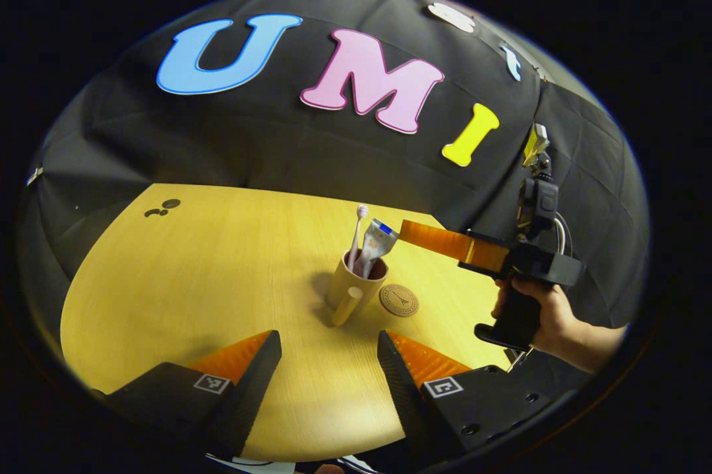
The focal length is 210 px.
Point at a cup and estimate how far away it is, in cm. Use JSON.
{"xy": [353, 290], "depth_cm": 26.9}
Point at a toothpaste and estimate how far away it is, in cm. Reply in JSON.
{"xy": [379, 237], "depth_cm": 28.5}
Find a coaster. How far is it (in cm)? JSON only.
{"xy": [400, 301], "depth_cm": 40.1}
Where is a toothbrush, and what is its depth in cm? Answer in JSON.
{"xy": [350, 264], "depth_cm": 31.1}
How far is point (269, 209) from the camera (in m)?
0.547
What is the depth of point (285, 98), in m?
0.385
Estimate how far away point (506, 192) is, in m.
0.718
